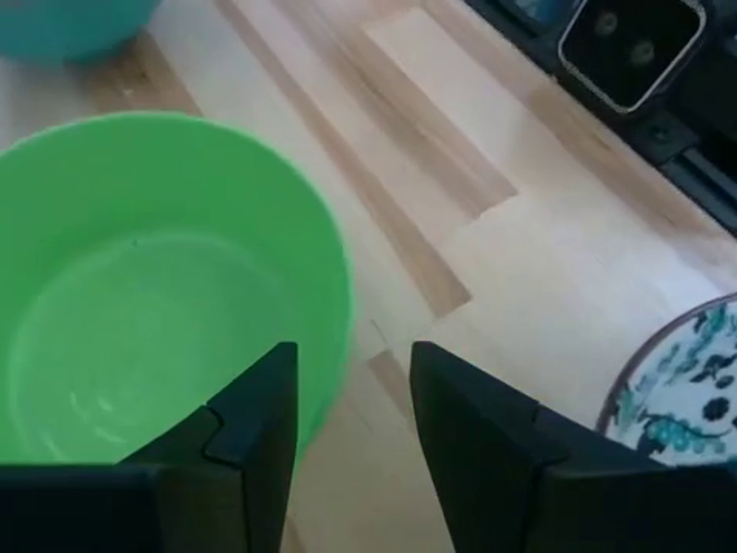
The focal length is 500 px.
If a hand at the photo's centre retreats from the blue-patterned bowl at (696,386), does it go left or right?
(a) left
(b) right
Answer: (a)
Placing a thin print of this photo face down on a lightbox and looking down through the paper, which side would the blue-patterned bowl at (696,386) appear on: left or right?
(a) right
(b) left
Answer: (b)
